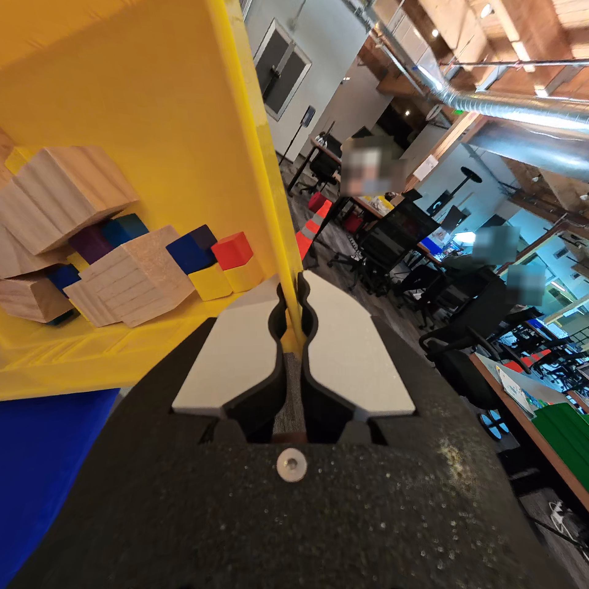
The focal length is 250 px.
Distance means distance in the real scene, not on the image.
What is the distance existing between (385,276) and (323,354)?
3.297 m

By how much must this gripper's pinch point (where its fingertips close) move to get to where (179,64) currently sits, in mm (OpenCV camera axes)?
(-67, -126, 2)

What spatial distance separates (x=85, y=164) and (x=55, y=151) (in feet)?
0.047

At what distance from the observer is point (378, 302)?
9.861 ft

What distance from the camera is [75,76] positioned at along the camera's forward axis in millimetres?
153

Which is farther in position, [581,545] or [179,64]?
[581,545]

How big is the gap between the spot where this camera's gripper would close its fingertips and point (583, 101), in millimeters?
4922

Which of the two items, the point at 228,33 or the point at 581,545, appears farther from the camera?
the point at 581,545

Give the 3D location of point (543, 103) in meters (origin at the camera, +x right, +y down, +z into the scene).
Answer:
(3.157, -2.425, 3.138)

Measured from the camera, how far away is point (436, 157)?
4953 mm

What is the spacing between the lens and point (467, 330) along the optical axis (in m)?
1.488

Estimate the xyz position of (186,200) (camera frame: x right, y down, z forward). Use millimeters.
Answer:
(-78, -69, 180)

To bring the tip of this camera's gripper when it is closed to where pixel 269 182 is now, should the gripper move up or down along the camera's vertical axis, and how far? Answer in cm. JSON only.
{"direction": "up", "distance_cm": 3.3}

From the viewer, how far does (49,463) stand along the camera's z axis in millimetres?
185

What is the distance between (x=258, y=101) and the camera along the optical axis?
10.4 cm

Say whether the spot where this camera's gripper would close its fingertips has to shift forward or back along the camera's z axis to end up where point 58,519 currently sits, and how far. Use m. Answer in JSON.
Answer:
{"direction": "back", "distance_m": 0.098}

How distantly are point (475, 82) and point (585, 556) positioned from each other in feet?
20.486

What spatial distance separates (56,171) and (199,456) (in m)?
0.188

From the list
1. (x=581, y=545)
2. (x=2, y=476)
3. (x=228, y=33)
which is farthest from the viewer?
(x=581, y=545)

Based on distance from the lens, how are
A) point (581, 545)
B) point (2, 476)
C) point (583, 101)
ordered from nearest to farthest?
point (2, 476)
point (581, 545)
point (583, 101)

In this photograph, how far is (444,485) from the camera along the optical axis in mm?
47

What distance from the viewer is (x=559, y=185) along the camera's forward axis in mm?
4972

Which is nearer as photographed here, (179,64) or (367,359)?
(367,359)

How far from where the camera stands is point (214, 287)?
18.8 cm

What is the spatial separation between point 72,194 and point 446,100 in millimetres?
6380

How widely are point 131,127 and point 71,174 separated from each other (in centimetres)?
4.9

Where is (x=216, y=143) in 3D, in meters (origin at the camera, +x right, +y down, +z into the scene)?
(-0.051, -0.099, 0.162)
